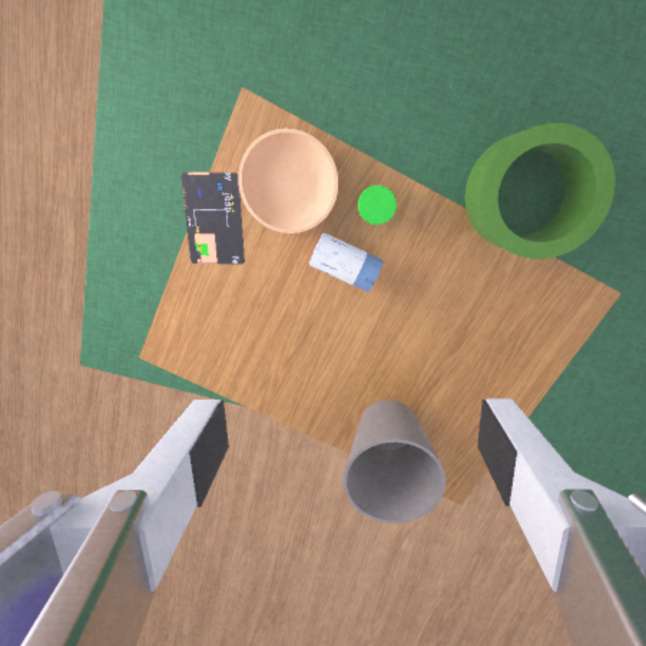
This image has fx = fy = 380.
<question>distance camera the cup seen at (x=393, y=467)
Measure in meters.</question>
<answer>About 0.410 m</answer>
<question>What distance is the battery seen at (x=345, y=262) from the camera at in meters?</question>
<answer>About 0.333 m</answer>
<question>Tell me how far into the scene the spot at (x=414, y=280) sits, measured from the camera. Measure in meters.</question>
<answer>About 0.364 m</answer>
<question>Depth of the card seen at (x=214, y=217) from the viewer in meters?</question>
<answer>About 0.364 m</answer>
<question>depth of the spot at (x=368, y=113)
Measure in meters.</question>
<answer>About 0.318 m</answer>
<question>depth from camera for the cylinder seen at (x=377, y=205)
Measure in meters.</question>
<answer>About 0.322 m</answer>
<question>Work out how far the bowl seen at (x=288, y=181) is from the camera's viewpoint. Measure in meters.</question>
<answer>About 0.341 m</answer>
